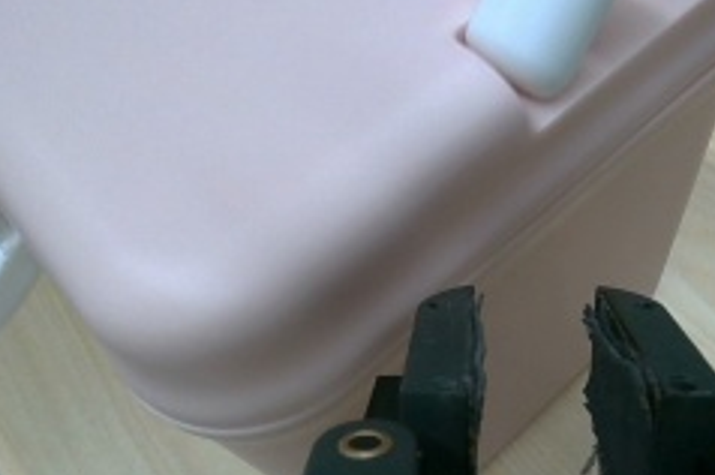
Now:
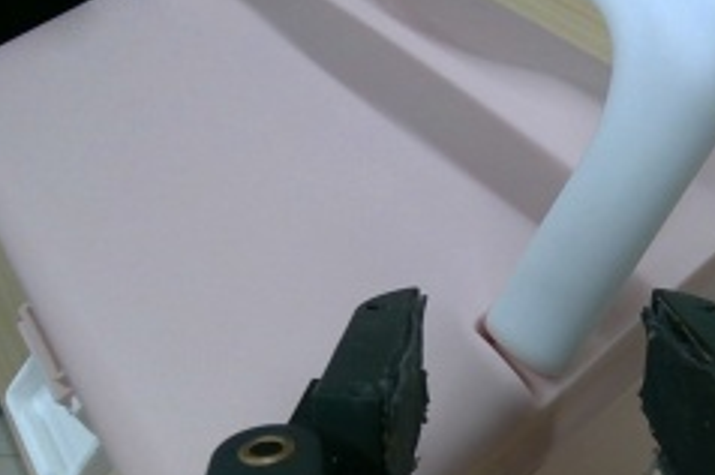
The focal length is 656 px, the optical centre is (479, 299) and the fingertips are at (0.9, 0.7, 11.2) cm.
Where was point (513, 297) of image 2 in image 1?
out of view
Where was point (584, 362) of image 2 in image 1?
[579, 87]
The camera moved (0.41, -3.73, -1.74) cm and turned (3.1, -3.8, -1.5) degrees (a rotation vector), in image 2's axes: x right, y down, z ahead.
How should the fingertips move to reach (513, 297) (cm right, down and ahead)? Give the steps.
In image 1: out of view, so can't triangulate
Depth ≈ 11.6 cm
Right of the camera = (x - centre x) · depth / focal length = (513 - 479) · 11.6 / 656 = 0.6 cm
Down from the camera = (y - centre y) · depth / focal length = (297 - 299) · 11.6 / 656 = 0.0 cm
From the fingertips = (right, down, depth) - fingertips = (0.6, 0.0, 11.6) - (0.9, 0.7, 11.2) = (-0.3, -0.7, 0.4) cm
If I closed now, would that point be between the fingertips? maybe
